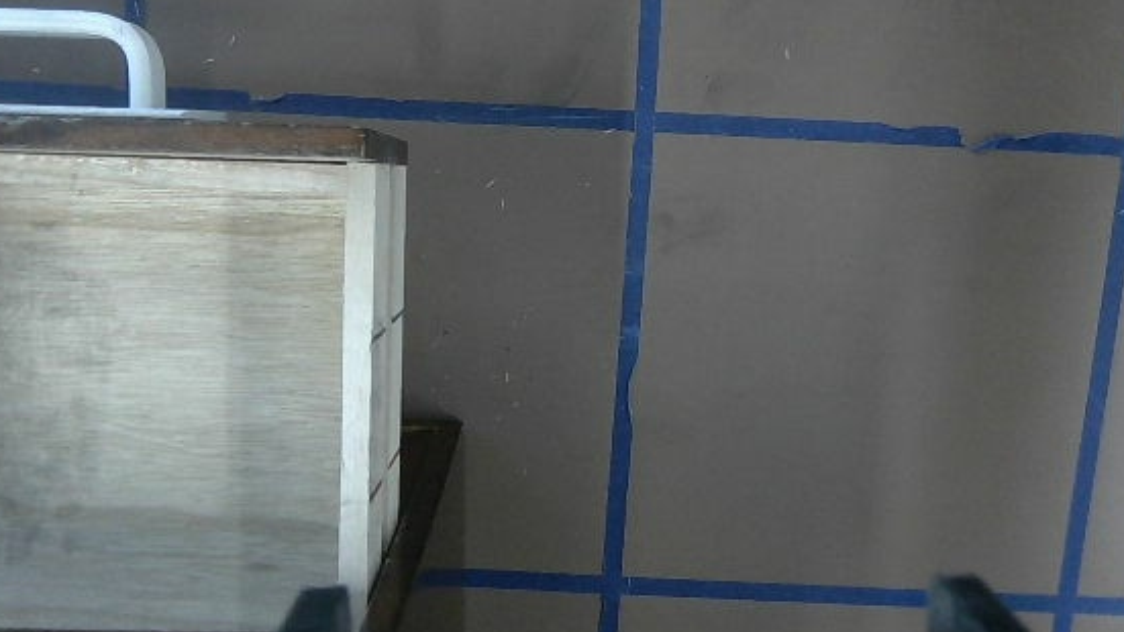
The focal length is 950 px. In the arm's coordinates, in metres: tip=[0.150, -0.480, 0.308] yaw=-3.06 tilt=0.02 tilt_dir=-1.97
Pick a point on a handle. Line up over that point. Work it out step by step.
Handle: at (9, 21)
Where the gripper would land: (587, 319)
Offset right in the picture ≈ -0.184 m
Offset up in the picture ≈ 0.124 m
Picture right, in the arm's axes = (cos(yaw), sin(yaw)) = (cos(-3.06), sin(-3.06)) = (-0.997, -0.082)
Picture up, in the arm's axes = (-sin(yaw), cos(yaw)) = (0.082, -0.997)
Move = offset right × picture right + offset up × picture up = -0.184 × (-0.997, -0.082) + 0.124 × (0.082, -0.997) = (0.194, -0.109) m
Goal = tip + move = (0.150, -0.480) + (0.194, -0.109) = (0.344, -0.589) m
Length of the move = √(0.194² + (-0.109)²) = 0.223 m
Lined up before the move (within 0.02 m)? 0.223 ≥ 0.02, so no
